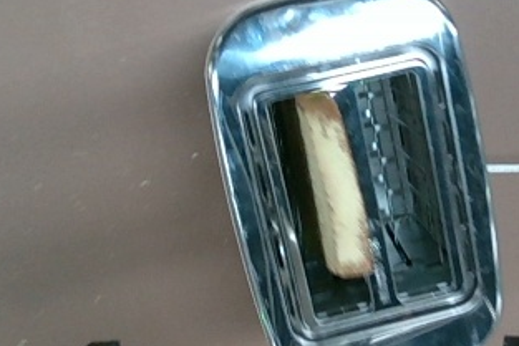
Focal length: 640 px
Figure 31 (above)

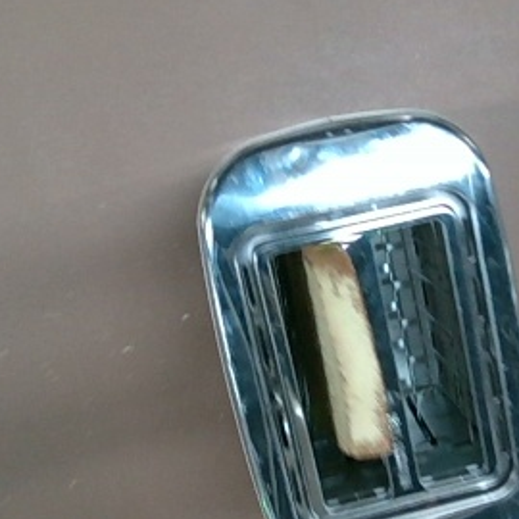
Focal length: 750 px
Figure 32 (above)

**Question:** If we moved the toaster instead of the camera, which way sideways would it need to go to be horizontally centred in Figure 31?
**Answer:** Left.

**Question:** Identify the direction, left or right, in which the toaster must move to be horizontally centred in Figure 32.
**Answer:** Left.

